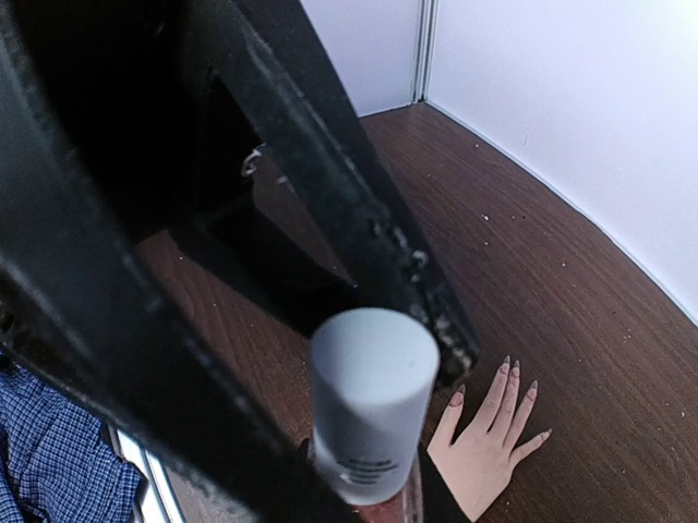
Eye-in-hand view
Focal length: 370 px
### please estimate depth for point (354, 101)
The depth at point (354, 101) is 30.6 inches.

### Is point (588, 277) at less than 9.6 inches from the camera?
No.

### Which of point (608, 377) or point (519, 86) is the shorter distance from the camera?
Of point (519, 86) and point (608, 377), the one nearer the lens is point (608, 377).

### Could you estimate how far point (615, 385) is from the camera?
Looking through the camera, point (615, 385) is about 14.1 inches away.

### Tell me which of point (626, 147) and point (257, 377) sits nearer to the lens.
Between point (626, 147) and point (257, 377), the one more in the foreground is point (257, 377).

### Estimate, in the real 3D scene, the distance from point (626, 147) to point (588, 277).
Point (626, 147) and point (588, 277) are 8.8 inches apart.

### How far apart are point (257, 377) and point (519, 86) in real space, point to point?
From point (257, 377) to point (519, 86) it is 25.6 inches.

